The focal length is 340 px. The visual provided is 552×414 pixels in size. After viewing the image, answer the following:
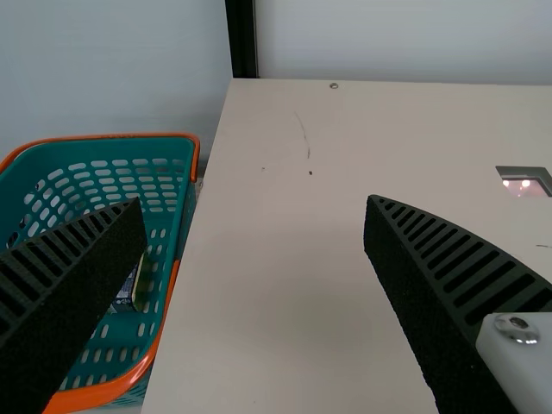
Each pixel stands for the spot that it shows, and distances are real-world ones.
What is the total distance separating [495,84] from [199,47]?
1.694ft

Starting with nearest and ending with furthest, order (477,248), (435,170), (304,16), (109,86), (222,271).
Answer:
(477,248) < (222,271) < (435,170) < (304,16) < (109,86)

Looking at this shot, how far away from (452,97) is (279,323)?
17.45 inches

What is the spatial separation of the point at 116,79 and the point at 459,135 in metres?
0.588

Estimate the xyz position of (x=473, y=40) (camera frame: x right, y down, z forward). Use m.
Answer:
(0.315, -0.259, 0.533)

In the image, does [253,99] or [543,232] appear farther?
[253,99]

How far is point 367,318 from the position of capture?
11.44 inches

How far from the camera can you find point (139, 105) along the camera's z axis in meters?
0.663

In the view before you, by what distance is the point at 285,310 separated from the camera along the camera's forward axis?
29.6 centimetres

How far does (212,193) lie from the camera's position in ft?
1.273

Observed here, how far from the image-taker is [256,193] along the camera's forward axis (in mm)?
388

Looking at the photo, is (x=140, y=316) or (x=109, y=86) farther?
(x=109, y=86)

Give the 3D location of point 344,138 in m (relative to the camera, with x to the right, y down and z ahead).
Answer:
(0.092, -0.085, 0.452)

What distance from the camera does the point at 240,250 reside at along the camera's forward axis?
0.337 metres

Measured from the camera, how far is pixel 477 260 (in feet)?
0.275

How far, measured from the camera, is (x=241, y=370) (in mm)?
263

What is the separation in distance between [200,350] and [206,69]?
49.0 centimetres

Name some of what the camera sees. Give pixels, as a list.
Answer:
- can (130, 286)
